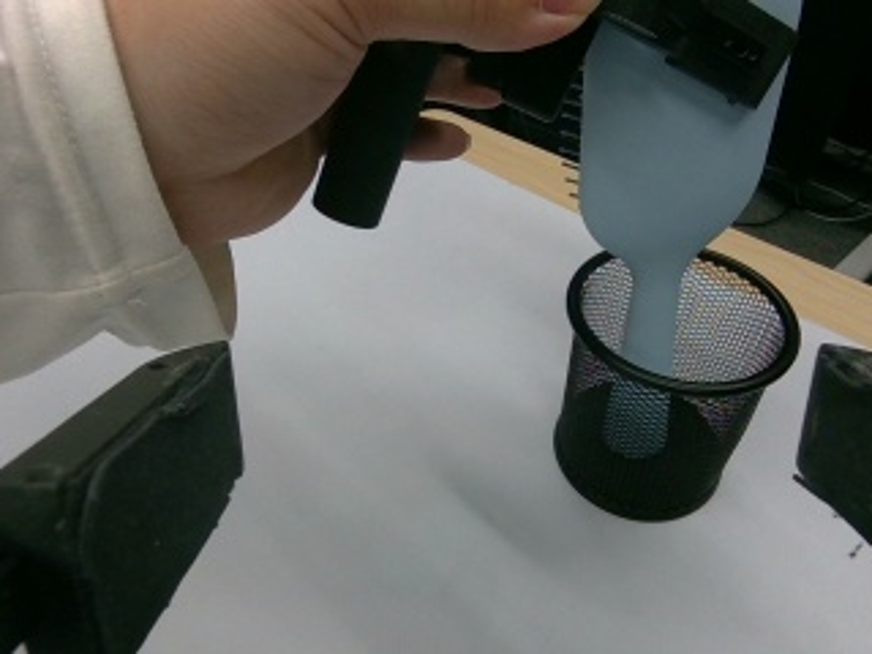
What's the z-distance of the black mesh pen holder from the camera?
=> 24.2 cm.
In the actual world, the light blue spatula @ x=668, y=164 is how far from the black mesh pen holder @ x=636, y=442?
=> 11.3 cm.
